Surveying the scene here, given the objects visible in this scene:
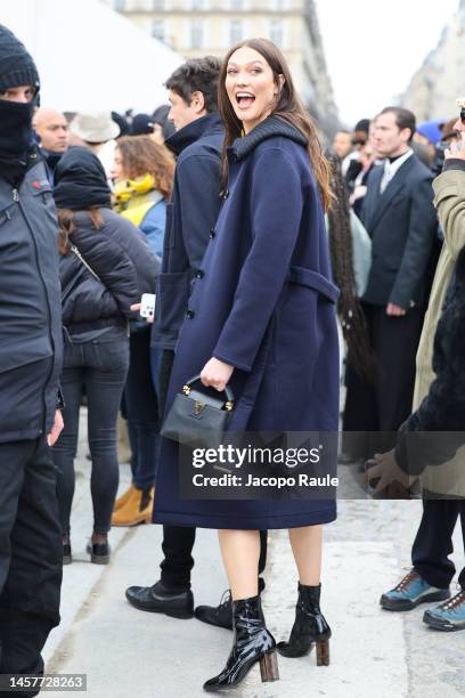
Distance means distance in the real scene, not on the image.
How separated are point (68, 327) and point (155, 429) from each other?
1.07m

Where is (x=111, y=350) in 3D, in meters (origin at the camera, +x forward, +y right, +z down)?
(4.84, -0.52, 0.01)

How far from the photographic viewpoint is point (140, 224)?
584cm

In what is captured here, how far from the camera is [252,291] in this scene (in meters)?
3.36

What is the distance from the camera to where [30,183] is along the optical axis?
3066 millimetres

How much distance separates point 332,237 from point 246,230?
2.90 m

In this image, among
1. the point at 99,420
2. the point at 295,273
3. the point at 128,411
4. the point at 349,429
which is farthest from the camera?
the point at 349,429

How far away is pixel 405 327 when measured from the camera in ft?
21.4

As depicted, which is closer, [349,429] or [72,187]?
[72,187]

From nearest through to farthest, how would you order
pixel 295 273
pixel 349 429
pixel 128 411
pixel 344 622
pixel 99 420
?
pixel 295 273 → pixel 344 622 → pixel 99 420 → pixel 128 411 → pixel 349 429

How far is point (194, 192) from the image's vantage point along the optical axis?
12.8 ft

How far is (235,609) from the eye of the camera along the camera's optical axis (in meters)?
3.53

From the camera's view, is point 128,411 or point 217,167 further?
point 128,411

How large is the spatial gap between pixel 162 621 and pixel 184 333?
1238mm

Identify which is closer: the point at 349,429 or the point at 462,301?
the point at 462,301

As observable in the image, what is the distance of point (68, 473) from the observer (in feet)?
15.6

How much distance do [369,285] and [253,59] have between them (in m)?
3.21

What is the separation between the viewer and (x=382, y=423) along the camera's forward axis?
6730mm

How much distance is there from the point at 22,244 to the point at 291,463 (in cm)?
113

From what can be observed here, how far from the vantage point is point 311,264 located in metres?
3.53

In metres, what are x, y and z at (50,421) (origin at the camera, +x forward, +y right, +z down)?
(3.11, -0.50, 0.20)

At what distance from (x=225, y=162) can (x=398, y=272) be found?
9.55ft

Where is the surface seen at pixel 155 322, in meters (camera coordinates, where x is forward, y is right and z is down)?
(4.20, -0.29, -0.10)
